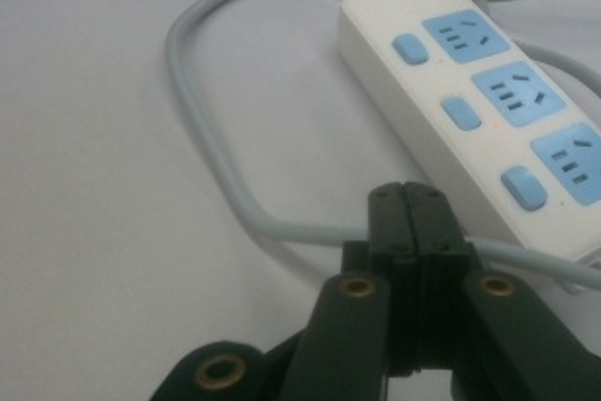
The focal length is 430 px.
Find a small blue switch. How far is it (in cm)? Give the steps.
Location: (525, 188)
Opposite edges: (510, 168), (540, 207)
Apparent size = sqrt((540 - 510)^2 + (207 - 168)^2) = 49 px
Real size: about 1.8 cm
Distance = focal length * real size / apparent size = 430 * 1.8 / 49 = 15.8 cm
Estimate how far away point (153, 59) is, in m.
0.216
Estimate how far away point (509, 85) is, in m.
0.193
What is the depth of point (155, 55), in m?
0.218
